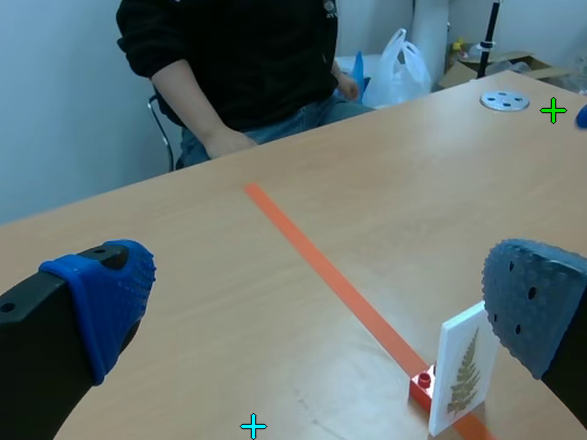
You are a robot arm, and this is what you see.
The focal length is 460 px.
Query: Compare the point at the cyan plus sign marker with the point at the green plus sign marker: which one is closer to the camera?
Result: the point at the cyan plus sign marker
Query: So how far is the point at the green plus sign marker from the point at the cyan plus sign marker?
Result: about 67.9cm
